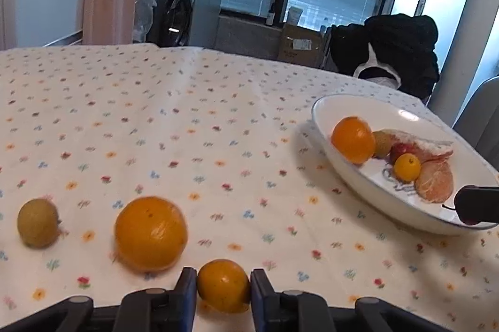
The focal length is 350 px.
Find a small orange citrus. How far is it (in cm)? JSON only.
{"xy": [222, 285], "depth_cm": 14.0}
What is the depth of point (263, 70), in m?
0.48
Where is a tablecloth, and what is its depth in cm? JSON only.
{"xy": [135, 124], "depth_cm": 29.7}
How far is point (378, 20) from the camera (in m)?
1.10
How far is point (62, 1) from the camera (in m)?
0.87
